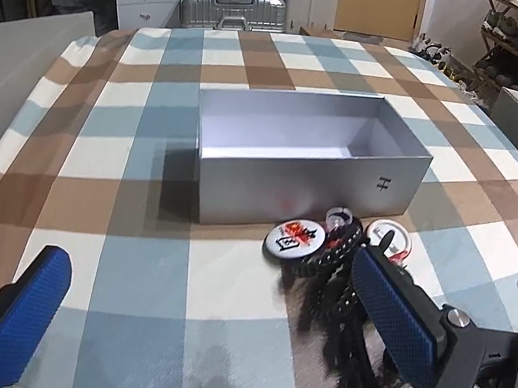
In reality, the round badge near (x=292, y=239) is forty-three millimetres wide.
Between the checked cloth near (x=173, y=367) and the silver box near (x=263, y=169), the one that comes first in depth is the checked cloth.
